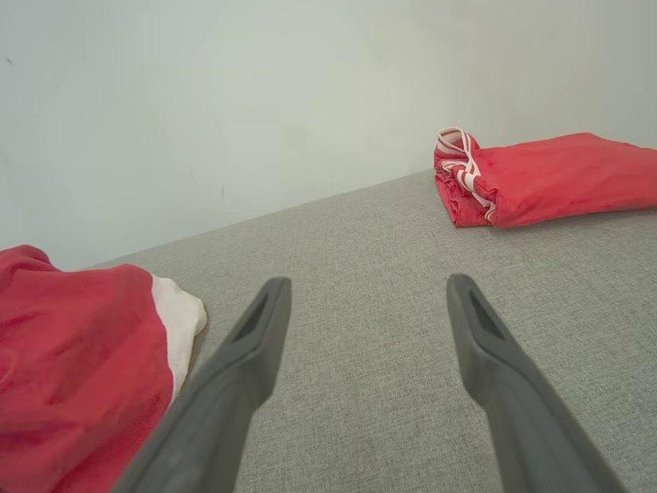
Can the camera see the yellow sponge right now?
no
Point to a crumpled red garment.
(23, 376)
the depth at pixel (273, 100)? Use a full sentence.
Looking through the camera, pixel (273, 100) is about 58.8 cm away.
Roughly how much farther back than pixel (174, 297) is pixel (511, 137)? Use a full sentence.
Pixel (511, 137) sits deeper in the scene than pixel (174, 297), by 32.1 cm.
How far off is the folded red garment @ (566, 175) from whoever took this picture? Use a full sentence.
The camera depth at the folded red garment @ (566, 175) is 28.3 cm.
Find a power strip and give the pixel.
I don't see a power strip.
